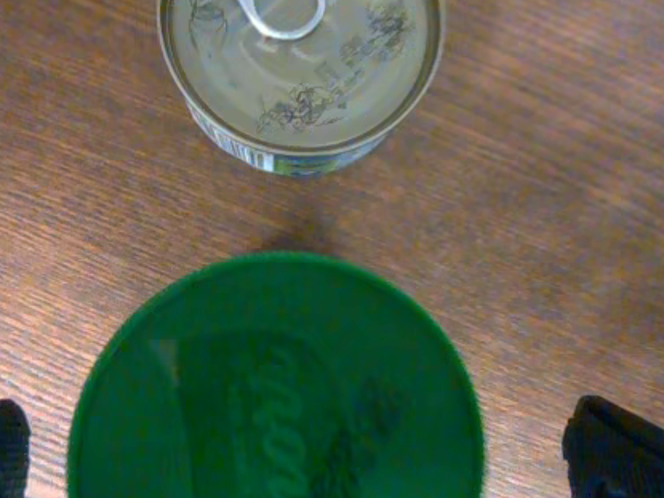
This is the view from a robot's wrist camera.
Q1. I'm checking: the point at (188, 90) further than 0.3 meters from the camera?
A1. No

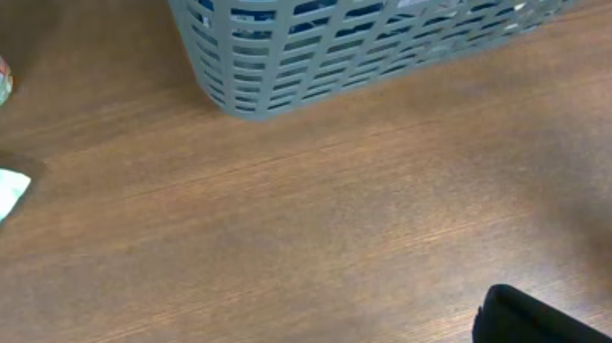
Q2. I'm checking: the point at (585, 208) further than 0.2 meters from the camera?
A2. Yes

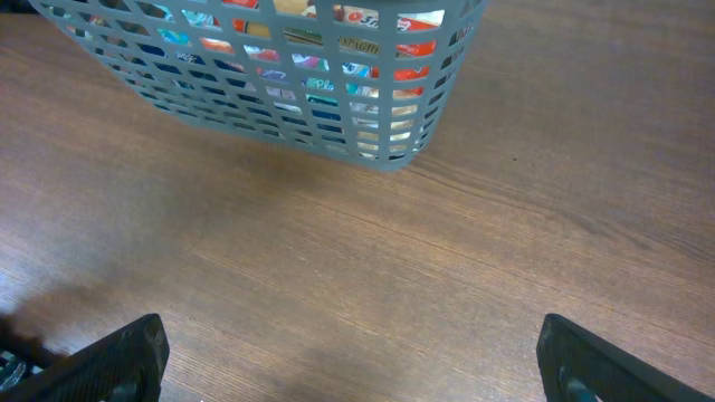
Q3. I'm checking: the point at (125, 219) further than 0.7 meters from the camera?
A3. No

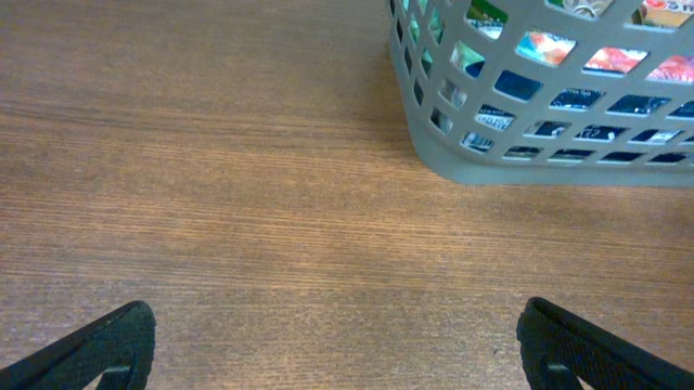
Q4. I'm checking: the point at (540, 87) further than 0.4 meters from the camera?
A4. No

